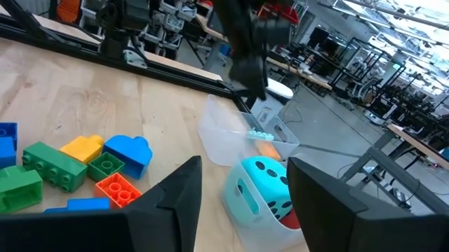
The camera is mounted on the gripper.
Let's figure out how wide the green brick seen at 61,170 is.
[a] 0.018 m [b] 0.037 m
b
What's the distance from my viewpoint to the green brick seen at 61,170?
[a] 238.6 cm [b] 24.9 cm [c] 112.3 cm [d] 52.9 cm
b
